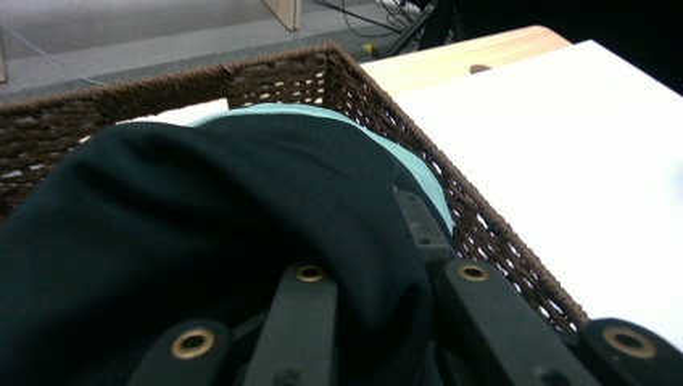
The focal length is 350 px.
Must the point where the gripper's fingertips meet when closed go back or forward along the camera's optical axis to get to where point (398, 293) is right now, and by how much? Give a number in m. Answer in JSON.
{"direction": "back", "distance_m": 0.042}

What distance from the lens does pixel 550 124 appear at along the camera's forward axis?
460 millimetres

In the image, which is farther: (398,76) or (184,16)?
(184,16)

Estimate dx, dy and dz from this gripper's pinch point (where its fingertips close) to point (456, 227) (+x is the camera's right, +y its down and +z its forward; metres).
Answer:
(0.063, 0.014, 0.106)

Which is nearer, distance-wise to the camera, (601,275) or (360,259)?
(360,259)

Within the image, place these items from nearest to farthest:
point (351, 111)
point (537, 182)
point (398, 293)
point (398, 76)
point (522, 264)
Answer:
point (398, 293)
point (522, 264)
point (351, 111)
point (537, 182)
point (398, 76)

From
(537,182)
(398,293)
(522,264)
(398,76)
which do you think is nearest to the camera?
(398,293)

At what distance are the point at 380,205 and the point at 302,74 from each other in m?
0.232

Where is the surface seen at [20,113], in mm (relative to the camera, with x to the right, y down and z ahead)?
(-188, -47, 203)

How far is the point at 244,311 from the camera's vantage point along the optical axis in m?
0.089

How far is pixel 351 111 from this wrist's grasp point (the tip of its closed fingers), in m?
0.191

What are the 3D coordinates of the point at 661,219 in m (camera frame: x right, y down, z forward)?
(0.355, 0.029, 0.385)

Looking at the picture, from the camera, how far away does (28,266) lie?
7.7 centimetres

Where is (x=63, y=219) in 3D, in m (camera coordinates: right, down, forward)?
(-0.065, 0.006, 0.081)

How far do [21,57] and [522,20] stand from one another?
195.9 centimetres

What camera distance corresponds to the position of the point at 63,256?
7.9 cm

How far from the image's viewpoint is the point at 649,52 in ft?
3.293

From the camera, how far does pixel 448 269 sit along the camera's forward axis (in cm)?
7.4

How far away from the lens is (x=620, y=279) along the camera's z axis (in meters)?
0.330

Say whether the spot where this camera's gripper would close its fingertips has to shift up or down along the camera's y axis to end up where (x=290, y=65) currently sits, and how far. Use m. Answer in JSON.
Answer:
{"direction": "up", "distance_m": 0.109}

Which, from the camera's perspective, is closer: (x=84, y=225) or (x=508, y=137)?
(x=84, y=225)

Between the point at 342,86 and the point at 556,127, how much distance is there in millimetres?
329

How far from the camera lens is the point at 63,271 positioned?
3.08 inches

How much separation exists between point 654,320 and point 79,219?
0.423m

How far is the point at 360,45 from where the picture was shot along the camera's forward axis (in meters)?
1.762

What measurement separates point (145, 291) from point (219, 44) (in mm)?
1780

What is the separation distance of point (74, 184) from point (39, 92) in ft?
5.449
